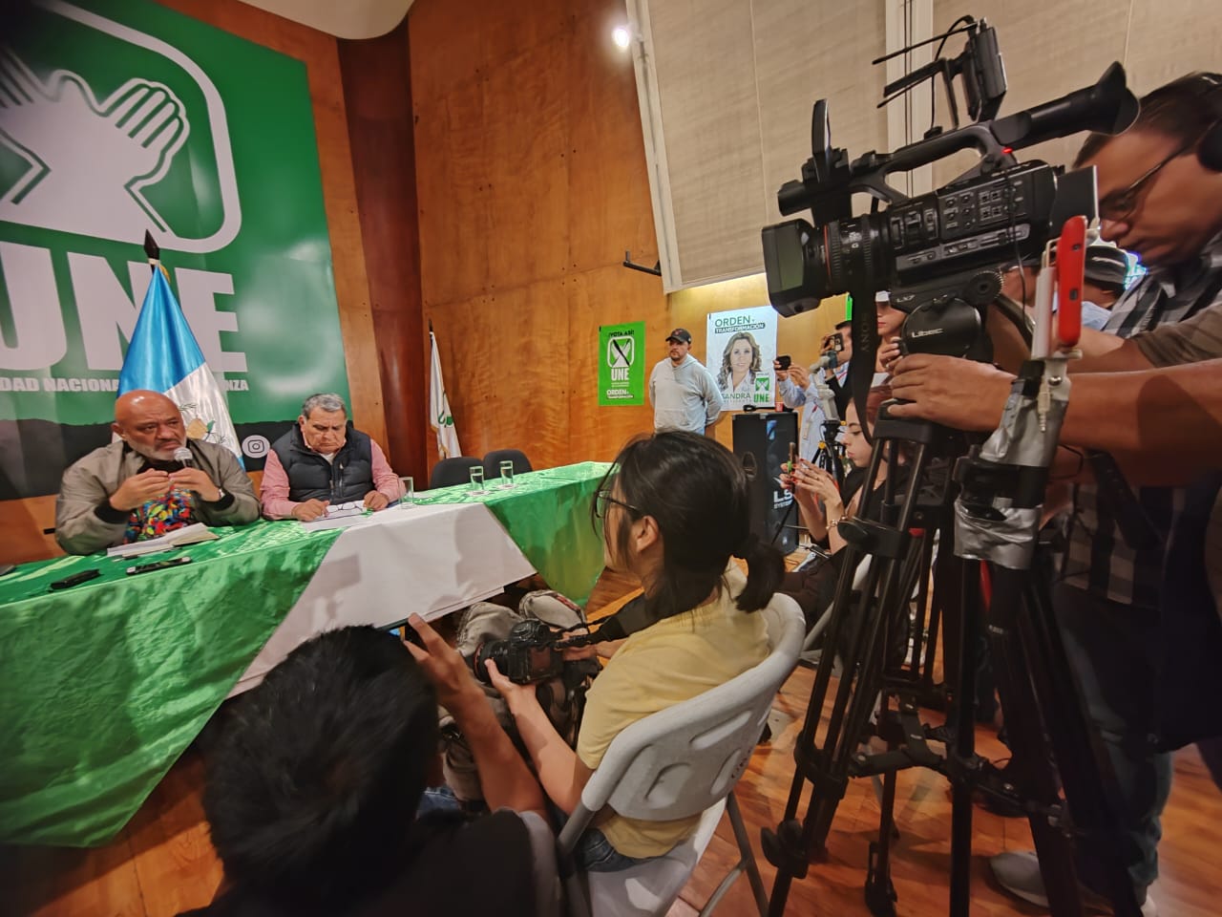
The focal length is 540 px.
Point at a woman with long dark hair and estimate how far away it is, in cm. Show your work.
Location: (684, 607)
Edge pixels: (584, 864), (716, 443)
Span in pixels = sqrt((716 - 584)**2 + (864 - 443)**2) = 441 px
Real span ~ 77.2 cm
Depth = focal length * real span / span in pixels = 540 * 77.2 / 441 = 94.5 cm
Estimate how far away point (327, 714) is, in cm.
67.0
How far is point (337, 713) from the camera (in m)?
0.67
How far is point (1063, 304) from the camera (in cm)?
67.6
